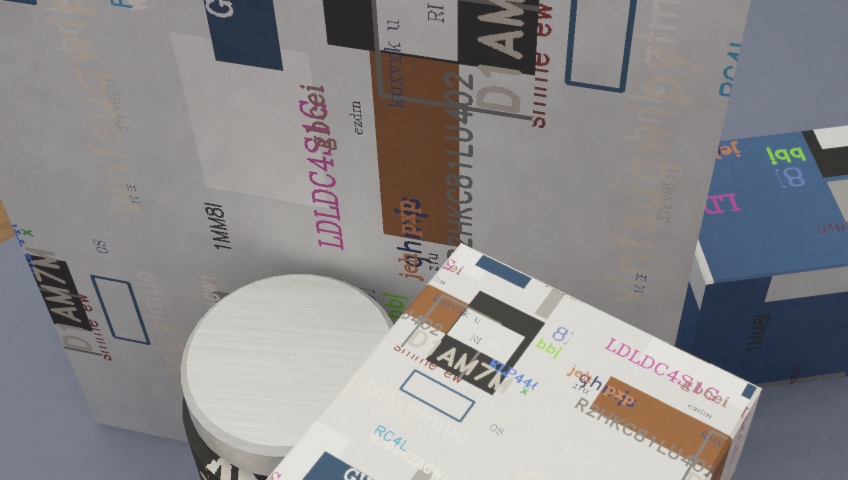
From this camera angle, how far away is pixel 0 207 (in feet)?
5.031

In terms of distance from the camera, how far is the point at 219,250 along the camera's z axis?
0.376 m

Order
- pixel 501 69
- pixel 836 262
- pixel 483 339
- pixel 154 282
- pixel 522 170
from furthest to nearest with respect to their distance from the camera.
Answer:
pixel 836 262, pixel 154 282, pixel 522 170, pixel 501 69, pixel 483 339

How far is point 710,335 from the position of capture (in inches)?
17.81

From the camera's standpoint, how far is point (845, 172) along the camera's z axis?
1.504 feet

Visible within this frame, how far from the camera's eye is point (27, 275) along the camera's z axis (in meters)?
0.532

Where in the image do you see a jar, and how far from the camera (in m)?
[271,368], 0.344 m

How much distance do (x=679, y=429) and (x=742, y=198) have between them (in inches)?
9.03

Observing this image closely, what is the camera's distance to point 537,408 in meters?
0.242

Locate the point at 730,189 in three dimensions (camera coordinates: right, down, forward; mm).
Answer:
(111, -18, 455)

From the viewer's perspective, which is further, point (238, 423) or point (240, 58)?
point (238, 423)

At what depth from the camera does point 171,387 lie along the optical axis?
1.467 ft

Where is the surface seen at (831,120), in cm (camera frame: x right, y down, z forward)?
(18.8, -5.5, 57.9)

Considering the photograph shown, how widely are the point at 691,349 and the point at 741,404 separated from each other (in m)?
0.220

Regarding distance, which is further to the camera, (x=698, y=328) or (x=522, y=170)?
(x=698, y=328)

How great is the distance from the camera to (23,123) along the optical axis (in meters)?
0.353

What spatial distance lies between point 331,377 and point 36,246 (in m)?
0.119

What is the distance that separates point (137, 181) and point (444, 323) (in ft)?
0.460
